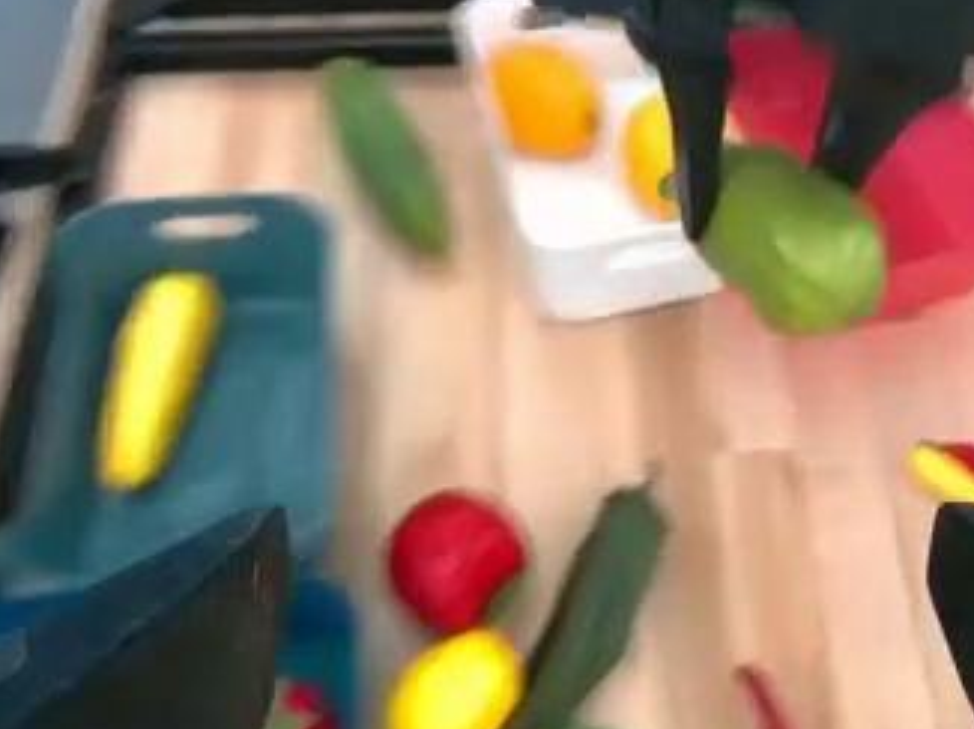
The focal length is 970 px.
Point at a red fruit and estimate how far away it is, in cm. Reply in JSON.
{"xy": [458, 554], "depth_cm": 42.3}
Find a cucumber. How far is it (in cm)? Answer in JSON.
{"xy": [389, 165], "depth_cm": 57.0}
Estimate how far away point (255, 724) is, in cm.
9.7
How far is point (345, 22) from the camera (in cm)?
66.8
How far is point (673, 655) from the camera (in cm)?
46.0
